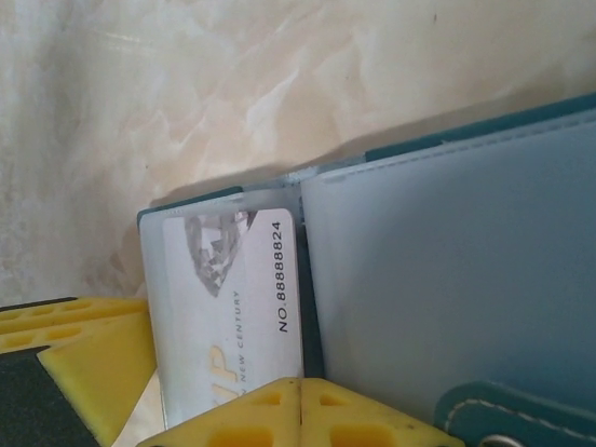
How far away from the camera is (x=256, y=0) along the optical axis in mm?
109

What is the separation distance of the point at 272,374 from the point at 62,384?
0.207 feet

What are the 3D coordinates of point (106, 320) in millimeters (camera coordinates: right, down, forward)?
(-65, 33, 142)

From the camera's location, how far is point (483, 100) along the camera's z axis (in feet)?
0.239

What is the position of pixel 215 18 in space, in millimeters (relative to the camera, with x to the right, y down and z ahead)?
(-23, -57, 121)

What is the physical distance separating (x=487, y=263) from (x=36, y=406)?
0.396ft

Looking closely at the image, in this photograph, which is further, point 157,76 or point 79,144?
point 79,144

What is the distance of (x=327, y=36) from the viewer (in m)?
0.094

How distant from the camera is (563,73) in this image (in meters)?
0.064

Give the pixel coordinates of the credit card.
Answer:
[225,300]

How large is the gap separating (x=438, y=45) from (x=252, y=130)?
53 mm

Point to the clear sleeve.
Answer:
(473, 279)

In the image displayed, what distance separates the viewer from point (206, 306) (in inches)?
4.58

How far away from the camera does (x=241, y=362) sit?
107 mm

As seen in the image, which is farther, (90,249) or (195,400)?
(90,249)

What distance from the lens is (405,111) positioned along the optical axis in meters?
0.083

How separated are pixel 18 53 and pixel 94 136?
116 mm

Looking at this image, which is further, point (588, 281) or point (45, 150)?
point (45, 150)

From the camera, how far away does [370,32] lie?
8.7 cm
